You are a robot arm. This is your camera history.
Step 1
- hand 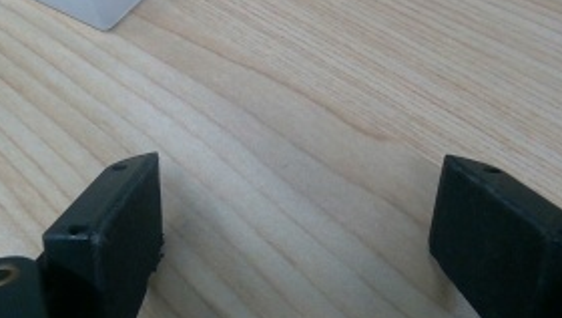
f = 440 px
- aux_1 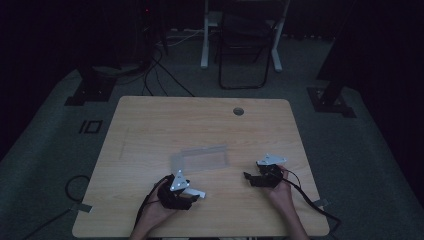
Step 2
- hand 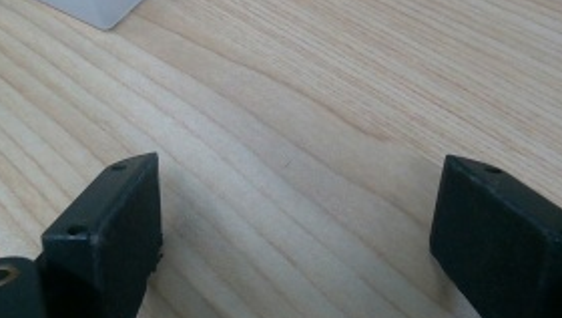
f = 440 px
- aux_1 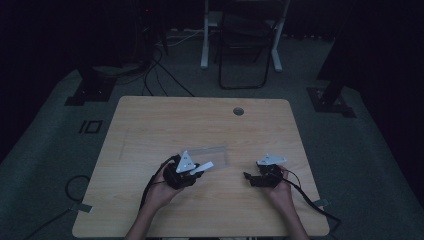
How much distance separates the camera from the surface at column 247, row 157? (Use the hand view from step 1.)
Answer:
about 11.6 centimeters
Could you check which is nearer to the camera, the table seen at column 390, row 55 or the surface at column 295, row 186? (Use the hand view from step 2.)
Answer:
the surface at column 295, row 186
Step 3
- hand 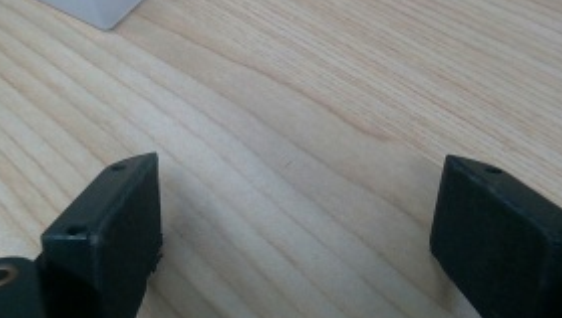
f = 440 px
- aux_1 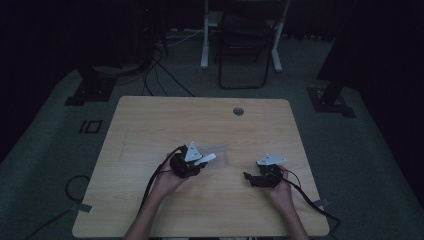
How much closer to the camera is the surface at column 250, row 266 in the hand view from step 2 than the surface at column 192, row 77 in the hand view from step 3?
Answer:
2.8 centimeters
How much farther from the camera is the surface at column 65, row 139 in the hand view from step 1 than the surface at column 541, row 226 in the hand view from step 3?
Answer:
5.0 centimeters
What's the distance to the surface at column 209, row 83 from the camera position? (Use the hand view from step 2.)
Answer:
about 12.8 centimeters
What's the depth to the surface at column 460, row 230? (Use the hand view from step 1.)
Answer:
about 8.3 centimeters
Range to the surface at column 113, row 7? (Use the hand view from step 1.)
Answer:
about 13.3 centimeters
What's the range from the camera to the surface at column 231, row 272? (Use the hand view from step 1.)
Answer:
about 10.0 centimeters
